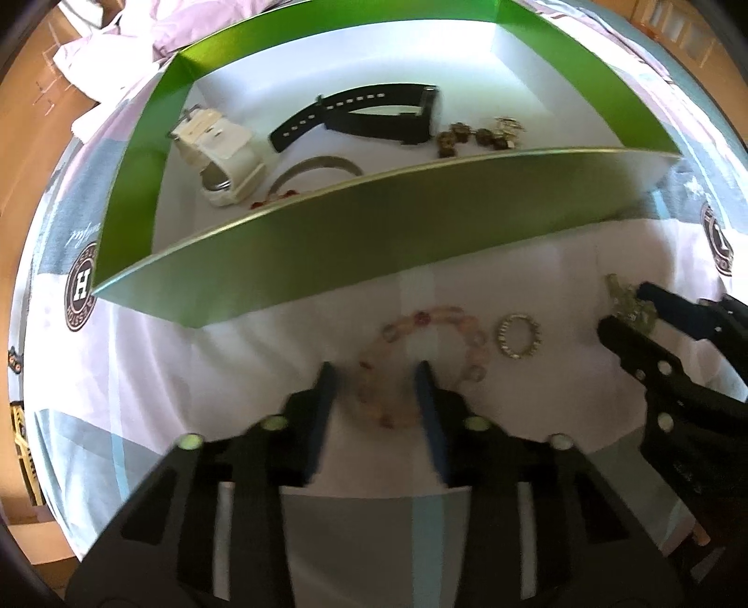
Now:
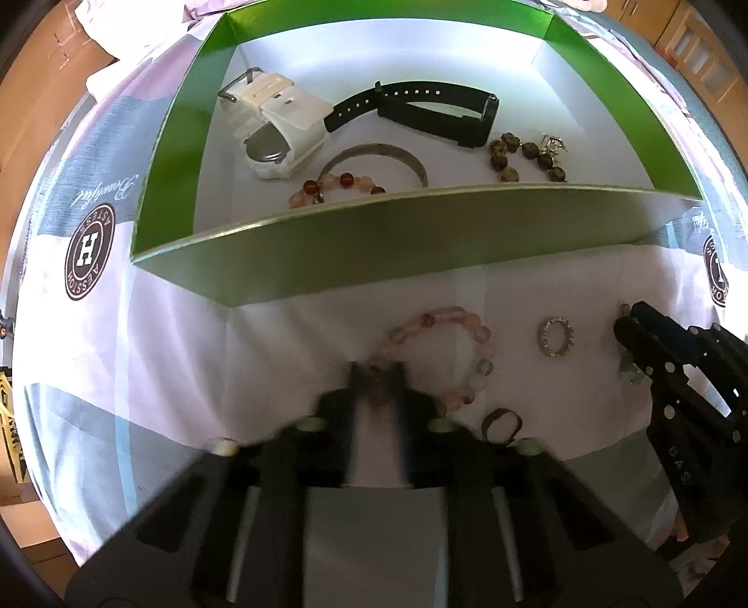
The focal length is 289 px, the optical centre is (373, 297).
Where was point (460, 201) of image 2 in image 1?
[339, 201]
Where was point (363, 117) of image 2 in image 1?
[310, 133]
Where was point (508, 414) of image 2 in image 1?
hidden
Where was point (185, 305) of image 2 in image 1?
[157, 330]
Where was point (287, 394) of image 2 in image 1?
[245, 406]
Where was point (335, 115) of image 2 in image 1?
[279, 136]
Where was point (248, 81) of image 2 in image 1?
[188, 119]
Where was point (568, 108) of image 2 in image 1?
[532, 91]
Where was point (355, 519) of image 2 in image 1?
[319, 528]
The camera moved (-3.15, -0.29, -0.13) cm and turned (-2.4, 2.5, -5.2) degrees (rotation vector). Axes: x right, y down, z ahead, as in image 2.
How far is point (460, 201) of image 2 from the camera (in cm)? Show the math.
Same point in image 1: (339, 201)
Lens distortion: too large to triangulate
Depth ≈ 6.9 cm
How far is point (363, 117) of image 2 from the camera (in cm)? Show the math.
Same point in image 1: (310, 133)
Lens distortion: too large to triangulate
Depth ≈ 15.6 cm
